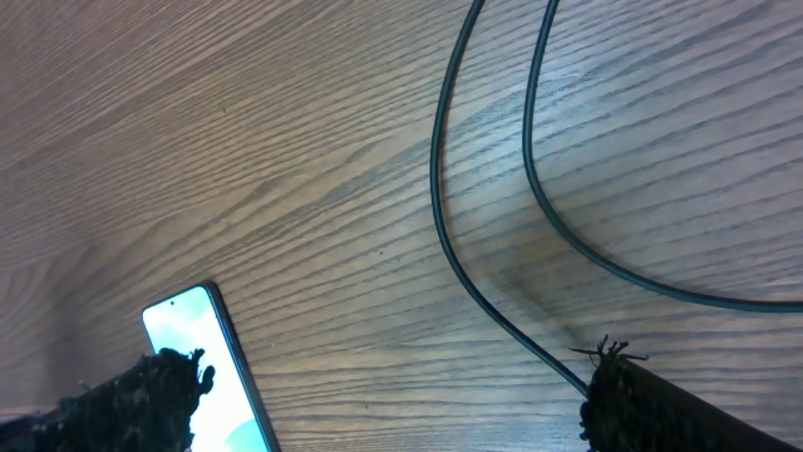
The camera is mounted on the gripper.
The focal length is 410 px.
The straight-line distance between the gripper tips and the phone is 9.9 inches.
